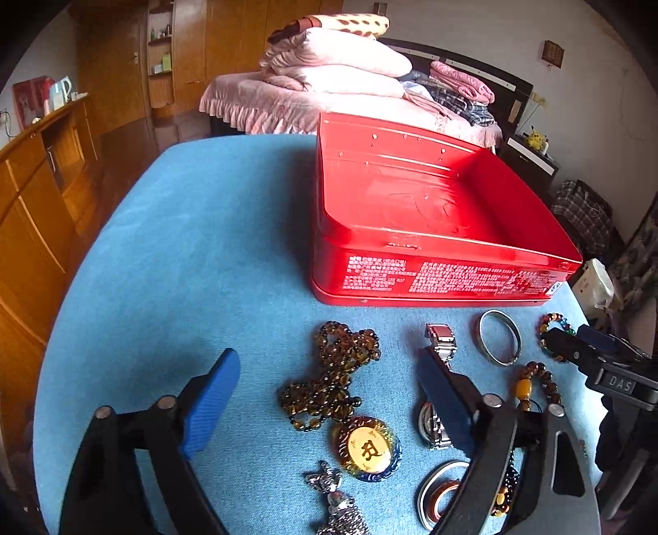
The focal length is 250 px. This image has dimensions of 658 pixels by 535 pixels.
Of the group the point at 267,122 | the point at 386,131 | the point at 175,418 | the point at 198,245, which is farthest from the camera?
the point at 267,122

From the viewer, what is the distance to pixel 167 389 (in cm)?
11.8

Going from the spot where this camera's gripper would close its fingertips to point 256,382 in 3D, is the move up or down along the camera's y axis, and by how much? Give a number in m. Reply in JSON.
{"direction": "down", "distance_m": 0.023}

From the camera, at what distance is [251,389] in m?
0.129

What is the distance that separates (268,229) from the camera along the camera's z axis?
8.25 inches

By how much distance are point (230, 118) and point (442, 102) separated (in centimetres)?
139.4

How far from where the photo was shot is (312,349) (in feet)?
0.489

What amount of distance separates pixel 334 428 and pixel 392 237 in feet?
0.347

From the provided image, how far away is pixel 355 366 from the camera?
0.449 feet

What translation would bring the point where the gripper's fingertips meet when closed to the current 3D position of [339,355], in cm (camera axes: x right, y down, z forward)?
(0.6, 0.7, 0.7)

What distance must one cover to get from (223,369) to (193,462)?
0.070m

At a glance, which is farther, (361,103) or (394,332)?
(361,103)

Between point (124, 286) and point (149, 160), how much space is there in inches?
77.95

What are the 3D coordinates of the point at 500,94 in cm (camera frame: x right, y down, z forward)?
(156.3, -169.4, 142.3)

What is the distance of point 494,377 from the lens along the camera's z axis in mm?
145

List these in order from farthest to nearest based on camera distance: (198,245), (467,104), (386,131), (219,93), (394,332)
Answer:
(219,93) > (467,104) > (386,131) > (198,245) > (394,332)

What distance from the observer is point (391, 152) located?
300mm

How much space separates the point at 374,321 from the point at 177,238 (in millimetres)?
178

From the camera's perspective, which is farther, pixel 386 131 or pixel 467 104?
pixel 467 104

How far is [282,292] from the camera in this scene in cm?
17.2

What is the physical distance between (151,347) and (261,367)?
0.077 m

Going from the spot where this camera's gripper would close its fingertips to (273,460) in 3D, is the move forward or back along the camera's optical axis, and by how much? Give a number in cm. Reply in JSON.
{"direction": "back", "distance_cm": 2.5}

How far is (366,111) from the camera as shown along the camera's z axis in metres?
0.814

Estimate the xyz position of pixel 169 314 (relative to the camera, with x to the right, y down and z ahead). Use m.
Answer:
(-0.110, 0.023, 0.149)

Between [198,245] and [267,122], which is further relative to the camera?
[267,122]

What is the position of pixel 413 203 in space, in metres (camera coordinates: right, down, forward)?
(0.096, -0.087, 0.266)

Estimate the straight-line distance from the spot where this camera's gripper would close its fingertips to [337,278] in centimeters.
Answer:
4.0
